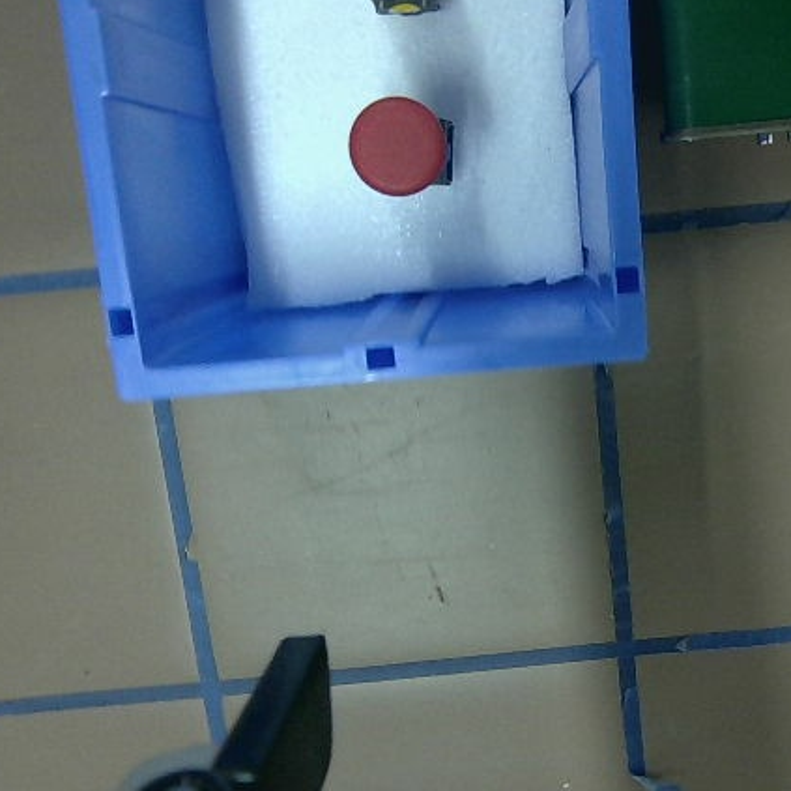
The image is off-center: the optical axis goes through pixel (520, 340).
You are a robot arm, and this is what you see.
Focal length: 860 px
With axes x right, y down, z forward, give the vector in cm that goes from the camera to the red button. [-4.8, -7.9, 33.6]
